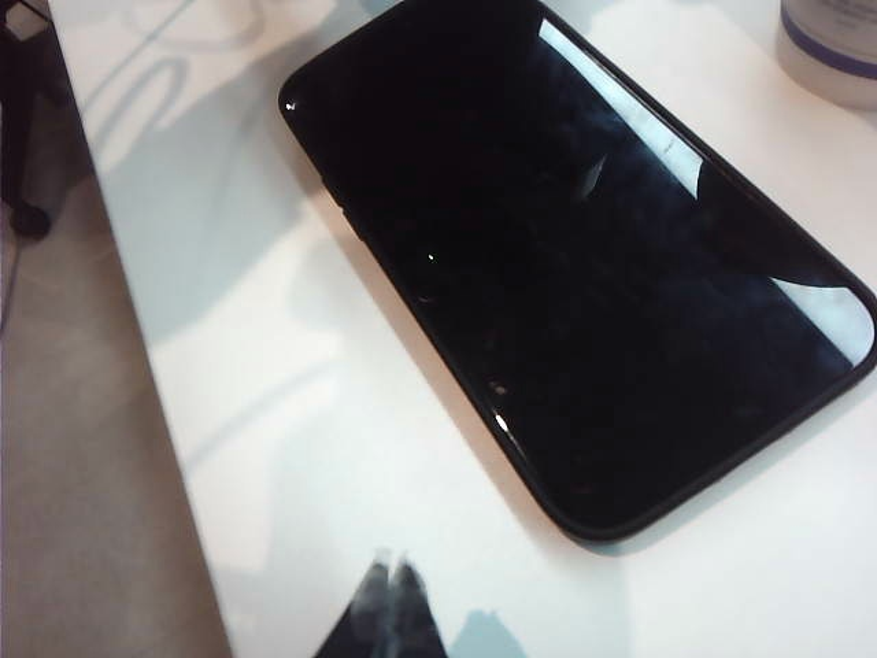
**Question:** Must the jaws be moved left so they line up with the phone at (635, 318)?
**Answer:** No

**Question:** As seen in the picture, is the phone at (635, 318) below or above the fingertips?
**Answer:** The phone at (635, 318) appears above the fingertips in the picture.

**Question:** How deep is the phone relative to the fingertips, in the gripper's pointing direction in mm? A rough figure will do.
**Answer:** Counting only the direction the gripper points, the phone is ahead of the jaw tips by 59 mm.

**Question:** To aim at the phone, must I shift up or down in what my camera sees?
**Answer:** To be aimed dead at the phone, I should move in my camera view up.

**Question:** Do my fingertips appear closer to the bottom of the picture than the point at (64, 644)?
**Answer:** No.

